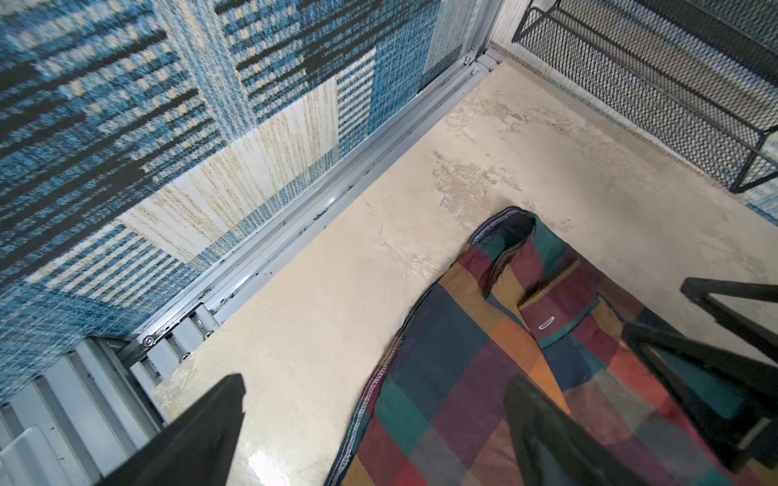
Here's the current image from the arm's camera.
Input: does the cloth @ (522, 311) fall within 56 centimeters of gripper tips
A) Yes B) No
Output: A
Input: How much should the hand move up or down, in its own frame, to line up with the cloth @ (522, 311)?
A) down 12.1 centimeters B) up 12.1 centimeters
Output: A
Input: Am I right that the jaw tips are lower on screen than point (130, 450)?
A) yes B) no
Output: B
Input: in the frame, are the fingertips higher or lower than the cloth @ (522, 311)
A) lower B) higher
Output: A
